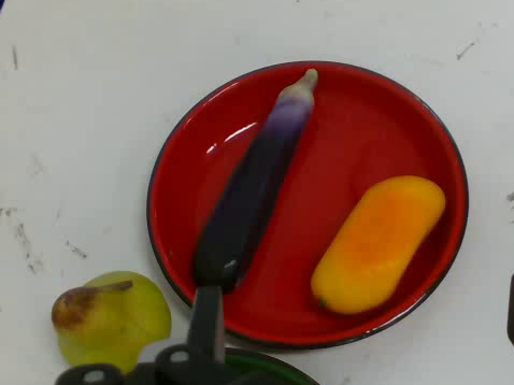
The object referred to as the mango is roughly 0.113m long.
For the mango, the width is 0.053m.
Of the pear and the red plate, the lower depth value goes to the pear.
The straight-line distance between the red plate seen at (x=173, y=171) and the eggplant seen at (x=252, y=189) is 0.063m.
